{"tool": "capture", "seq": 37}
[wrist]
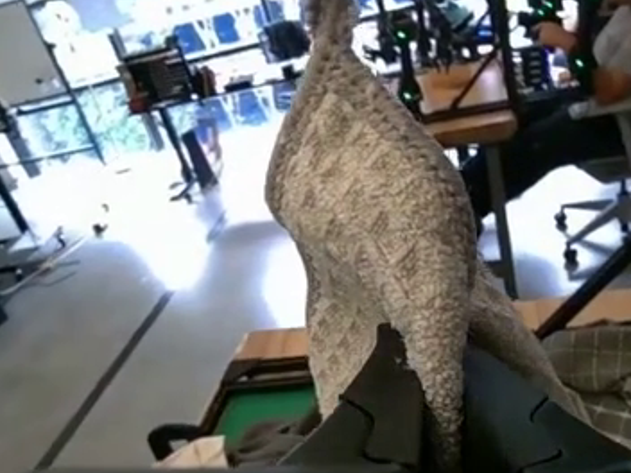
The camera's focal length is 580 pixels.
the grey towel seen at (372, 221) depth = 0.10 m
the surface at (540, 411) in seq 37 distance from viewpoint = 0.07 m
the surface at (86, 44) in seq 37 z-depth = 4.69 m
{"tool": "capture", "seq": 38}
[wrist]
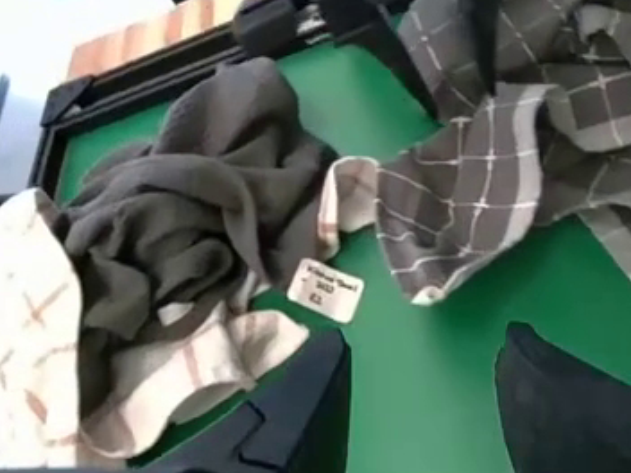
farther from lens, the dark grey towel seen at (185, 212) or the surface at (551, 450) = the dark grey towel seen at (185, 212)
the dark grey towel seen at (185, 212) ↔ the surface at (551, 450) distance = 0.36 m
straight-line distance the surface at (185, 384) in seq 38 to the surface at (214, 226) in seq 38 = 0.11 m
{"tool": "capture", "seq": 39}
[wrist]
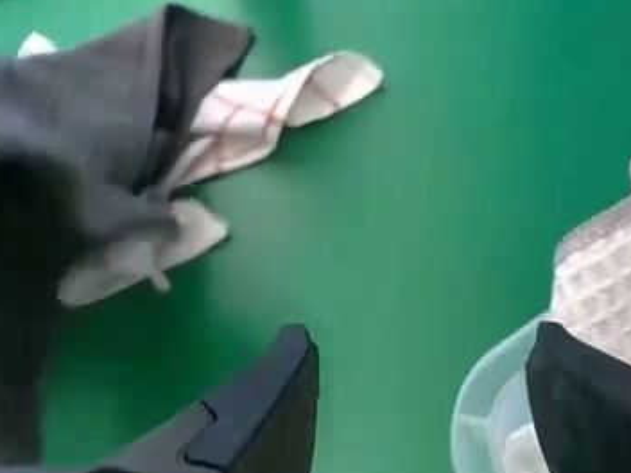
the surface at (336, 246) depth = 0.38 m
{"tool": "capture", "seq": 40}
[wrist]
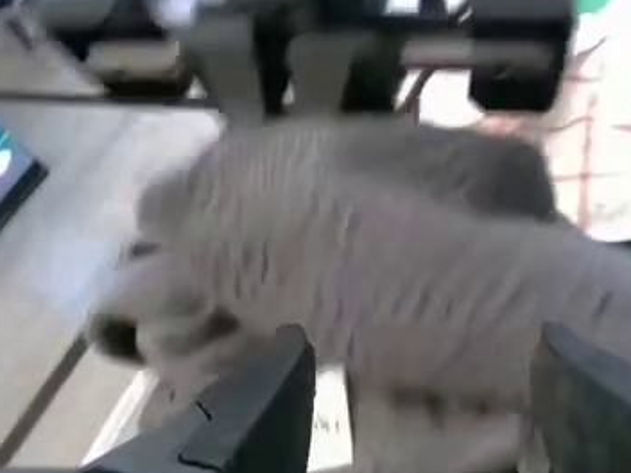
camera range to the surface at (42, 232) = 2.34 m
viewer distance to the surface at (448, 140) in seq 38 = 0.43 m
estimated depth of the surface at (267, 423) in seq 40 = 0.07 m
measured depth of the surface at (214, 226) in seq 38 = 0.43 m
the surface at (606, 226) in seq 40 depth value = 0.36 m
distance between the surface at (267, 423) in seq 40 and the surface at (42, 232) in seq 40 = 2.50 m
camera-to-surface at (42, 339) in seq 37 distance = 3.50 m
